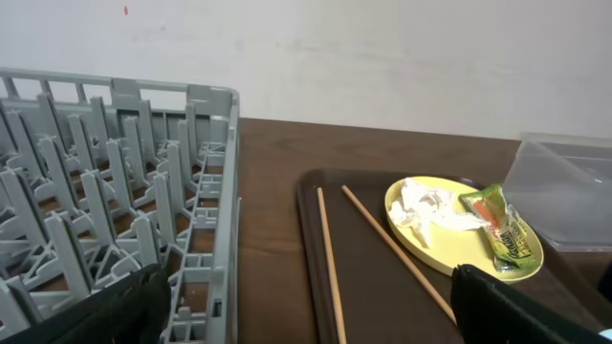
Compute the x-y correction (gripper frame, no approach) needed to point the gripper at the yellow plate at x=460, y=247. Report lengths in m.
right: 0.179 m and down: 0.166 m
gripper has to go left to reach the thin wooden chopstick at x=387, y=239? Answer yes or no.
no
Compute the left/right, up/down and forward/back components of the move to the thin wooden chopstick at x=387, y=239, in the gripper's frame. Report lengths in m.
right: 0.091 m, down: 0.152 m and forward: 0.215 m
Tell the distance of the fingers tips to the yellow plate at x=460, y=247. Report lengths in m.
around 0.327 m
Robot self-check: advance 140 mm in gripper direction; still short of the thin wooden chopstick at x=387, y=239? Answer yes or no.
yes
